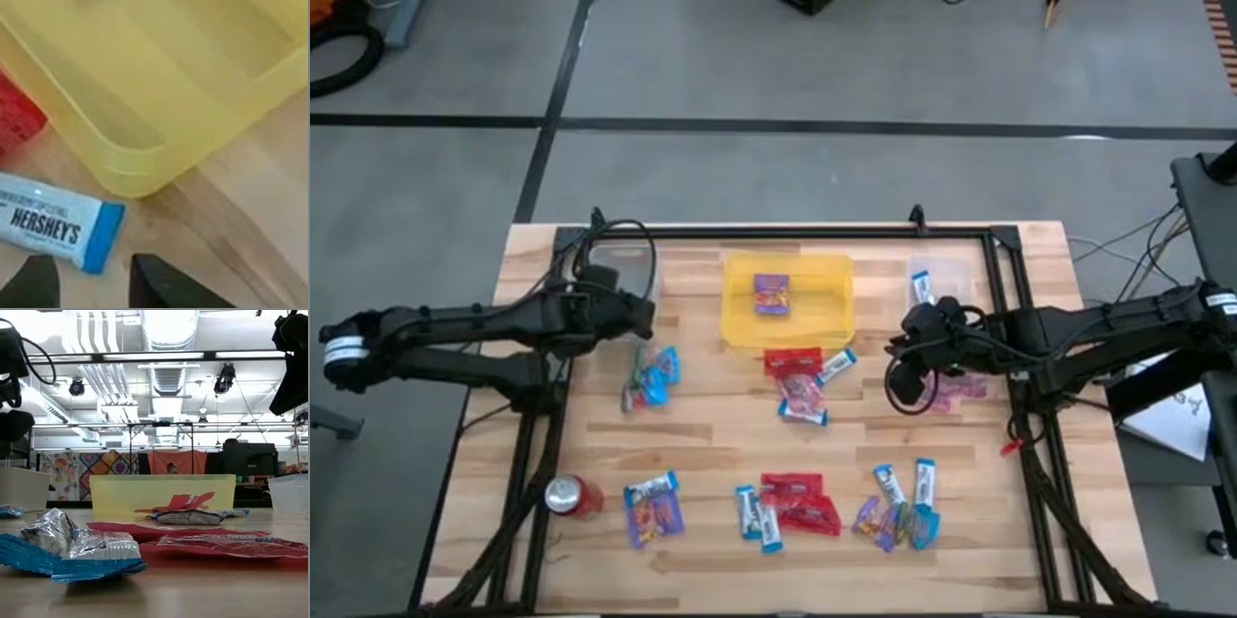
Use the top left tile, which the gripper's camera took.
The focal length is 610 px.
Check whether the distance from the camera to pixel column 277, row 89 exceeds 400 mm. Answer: No
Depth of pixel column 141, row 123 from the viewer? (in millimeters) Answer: 302 mm
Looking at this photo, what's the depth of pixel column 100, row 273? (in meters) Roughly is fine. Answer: 0.26 m
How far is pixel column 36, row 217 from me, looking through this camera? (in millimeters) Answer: 265 mm
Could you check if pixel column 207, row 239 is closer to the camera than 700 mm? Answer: Yes
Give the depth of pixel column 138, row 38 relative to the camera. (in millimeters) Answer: 325 mm
